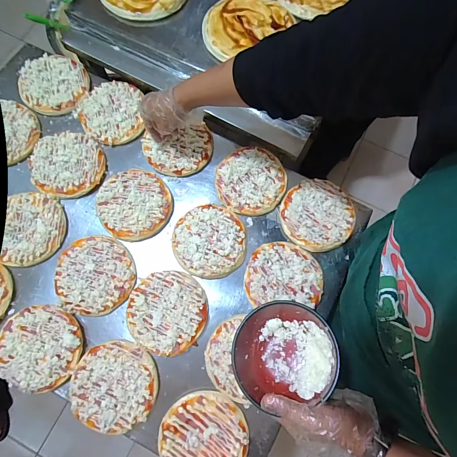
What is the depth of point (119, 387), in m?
0.521
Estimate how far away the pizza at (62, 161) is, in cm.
63.1
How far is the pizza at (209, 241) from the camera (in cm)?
59.6
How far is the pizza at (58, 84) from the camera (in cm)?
68.5
